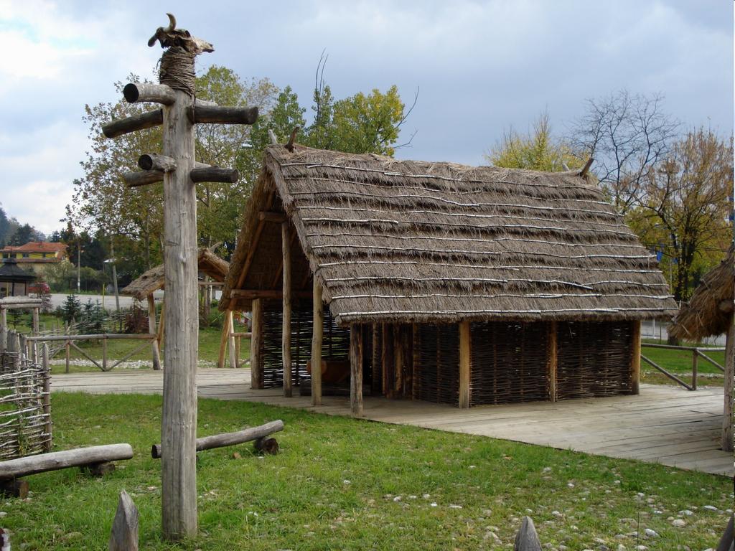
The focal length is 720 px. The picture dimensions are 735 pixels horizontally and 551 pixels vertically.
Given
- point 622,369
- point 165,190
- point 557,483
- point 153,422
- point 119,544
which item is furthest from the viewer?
point 622,369

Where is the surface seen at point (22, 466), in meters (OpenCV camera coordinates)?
(-3.05, 1.69, 6.39)

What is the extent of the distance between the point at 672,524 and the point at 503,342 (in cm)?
690

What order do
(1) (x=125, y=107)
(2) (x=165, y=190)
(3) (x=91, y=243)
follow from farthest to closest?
1. (3) (x=91, y=243)
2. (1) (x=125, y=107)
3. (2) (x=165, y=190)

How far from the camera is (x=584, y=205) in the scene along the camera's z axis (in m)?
14.7

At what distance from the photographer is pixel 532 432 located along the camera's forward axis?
9.71 metres

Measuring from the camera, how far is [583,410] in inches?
464

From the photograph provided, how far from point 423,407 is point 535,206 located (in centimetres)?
462

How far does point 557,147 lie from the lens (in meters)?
33.4

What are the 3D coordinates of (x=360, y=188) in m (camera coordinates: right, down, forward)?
(-0.12, -1.49, 12.34)

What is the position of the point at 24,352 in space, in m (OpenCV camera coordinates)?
(-6.31, 1.42, 13.30)

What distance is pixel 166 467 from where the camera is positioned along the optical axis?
5340 millimetres

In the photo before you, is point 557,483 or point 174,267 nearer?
point 174,267

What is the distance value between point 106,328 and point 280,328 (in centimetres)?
1635

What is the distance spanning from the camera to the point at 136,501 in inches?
245

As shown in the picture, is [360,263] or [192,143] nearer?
[192,143]

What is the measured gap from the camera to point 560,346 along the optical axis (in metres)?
13.0

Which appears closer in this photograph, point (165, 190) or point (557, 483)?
point (165, 190)

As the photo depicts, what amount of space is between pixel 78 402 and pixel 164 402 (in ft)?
24.6

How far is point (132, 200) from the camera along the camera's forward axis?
91.0 ft

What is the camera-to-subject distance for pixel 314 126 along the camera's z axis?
27.7m

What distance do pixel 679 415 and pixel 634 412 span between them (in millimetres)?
672

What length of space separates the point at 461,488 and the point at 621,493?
1.44 metres
